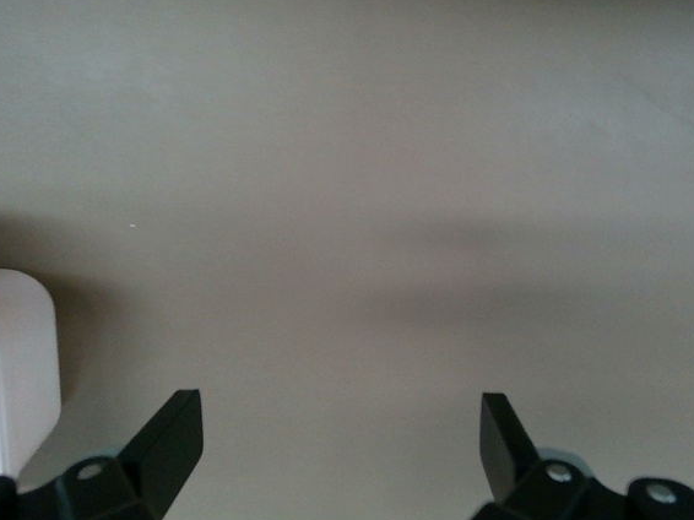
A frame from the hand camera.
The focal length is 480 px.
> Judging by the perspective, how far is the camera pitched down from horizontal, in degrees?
~76 degrees
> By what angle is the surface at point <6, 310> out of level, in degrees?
~77 degrees
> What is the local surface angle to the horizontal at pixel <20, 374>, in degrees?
~79 degrees
